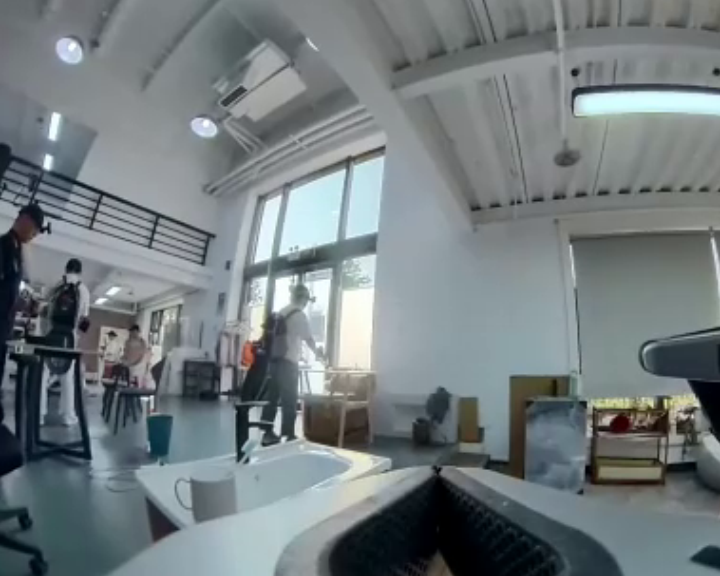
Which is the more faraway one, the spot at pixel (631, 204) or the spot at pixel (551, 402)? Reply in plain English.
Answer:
The spot at pixel (631, 204).
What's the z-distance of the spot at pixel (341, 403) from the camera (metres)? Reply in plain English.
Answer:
Approximately 2.91 m.
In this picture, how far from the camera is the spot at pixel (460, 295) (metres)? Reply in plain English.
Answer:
The spot at pixel (460, 295) sits about 3.31 m away.
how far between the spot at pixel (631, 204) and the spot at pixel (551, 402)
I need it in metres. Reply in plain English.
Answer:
Just about 2.46 m.
